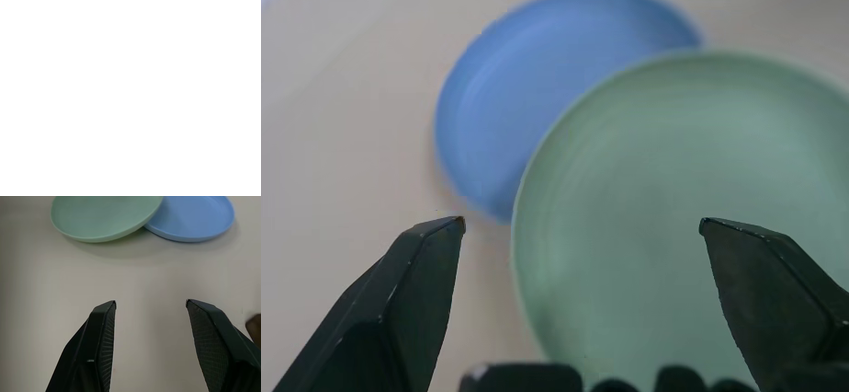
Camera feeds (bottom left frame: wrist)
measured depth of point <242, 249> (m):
0.300
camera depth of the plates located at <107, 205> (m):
0.328
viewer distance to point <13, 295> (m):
0.235
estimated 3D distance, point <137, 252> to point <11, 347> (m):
0.194
